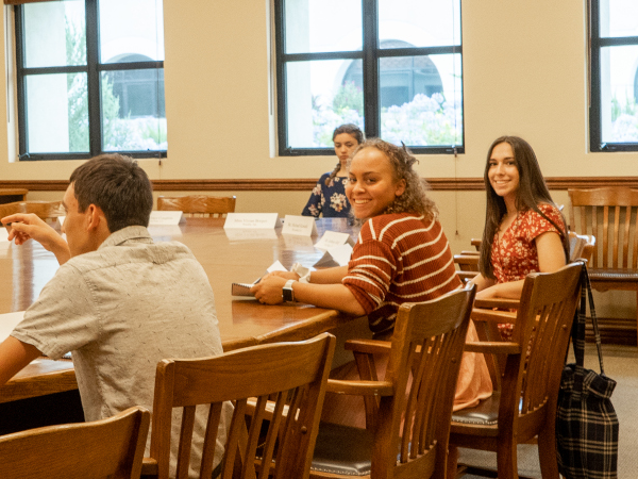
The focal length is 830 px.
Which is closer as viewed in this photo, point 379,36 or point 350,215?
point 350,215

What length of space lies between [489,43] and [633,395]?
2.38 metres

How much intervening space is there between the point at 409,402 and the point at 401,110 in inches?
166

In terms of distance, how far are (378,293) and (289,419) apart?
755 millimetres

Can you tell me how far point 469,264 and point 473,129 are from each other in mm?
1819

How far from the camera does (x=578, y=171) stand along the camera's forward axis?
5.10 metres

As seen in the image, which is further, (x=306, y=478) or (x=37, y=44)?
(x=37, y=44)

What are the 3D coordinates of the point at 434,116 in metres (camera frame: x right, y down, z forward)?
(0.77, -0.82, 5.60)

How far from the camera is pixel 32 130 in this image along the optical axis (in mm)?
6760

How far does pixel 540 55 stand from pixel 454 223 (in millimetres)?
1160

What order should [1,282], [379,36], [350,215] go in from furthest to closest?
[379,36] > [350,215] > [1,282]

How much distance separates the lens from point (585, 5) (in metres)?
5.03

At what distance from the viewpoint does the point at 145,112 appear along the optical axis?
20.8ft

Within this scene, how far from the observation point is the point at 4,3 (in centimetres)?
660

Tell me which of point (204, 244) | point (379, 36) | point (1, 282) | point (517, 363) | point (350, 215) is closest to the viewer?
point (517, 363)

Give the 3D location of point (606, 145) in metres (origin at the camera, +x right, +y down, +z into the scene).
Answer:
(1.76, -0.58, 5.15)

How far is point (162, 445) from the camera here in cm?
117

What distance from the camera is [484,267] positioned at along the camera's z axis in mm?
2999

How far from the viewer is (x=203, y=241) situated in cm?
367

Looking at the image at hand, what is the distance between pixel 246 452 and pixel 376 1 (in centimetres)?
480

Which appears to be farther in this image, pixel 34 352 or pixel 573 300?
pixel 573 300

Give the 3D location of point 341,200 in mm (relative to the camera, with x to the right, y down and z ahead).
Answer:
(134, -228, 4891)

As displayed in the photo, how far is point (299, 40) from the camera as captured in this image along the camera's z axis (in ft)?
19.3
